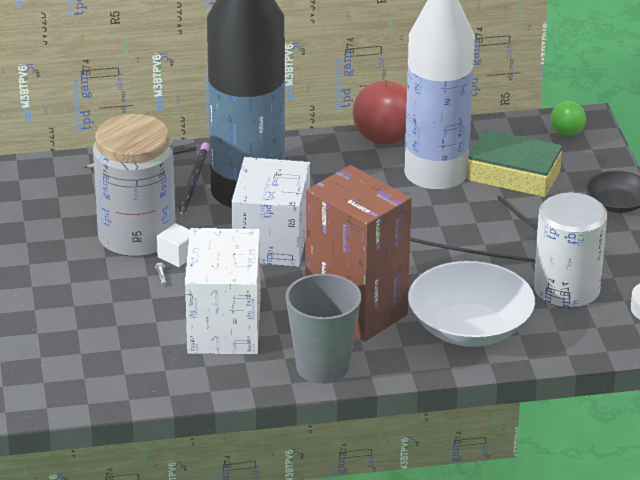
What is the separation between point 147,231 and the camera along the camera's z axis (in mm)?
2741

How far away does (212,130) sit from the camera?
2808 mm

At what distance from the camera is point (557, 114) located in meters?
2.954

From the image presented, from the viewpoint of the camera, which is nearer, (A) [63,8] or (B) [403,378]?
(B) [403,378]

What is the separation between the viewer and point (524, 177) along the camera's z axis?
9.387 feet

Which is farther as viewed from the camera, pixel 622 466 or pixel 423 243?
pixel 622 466

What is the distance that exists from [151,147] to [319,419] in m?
0.367

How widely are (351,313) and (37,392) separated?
1.126ft

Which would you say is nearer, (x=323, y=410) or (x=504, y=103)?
(x=323, y=410)

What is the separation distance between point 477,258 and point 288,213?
227 millimetres

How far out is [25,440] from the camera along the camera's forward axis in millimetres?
2518

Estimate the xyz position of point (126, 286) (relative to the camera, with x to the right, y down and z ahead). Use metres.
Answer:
(-0.216, 0.052, 2.719)

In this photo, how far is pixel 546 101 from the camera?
4.673 meters

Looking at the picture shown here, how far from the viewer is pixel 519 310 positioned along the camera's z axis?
265.6 cm

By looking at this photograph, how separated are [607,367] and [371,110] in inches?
19.33

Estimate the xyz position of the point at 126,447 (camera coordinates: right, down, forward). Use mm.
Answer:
(-292, 313, 3675)

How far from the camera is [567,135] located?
9.723ft
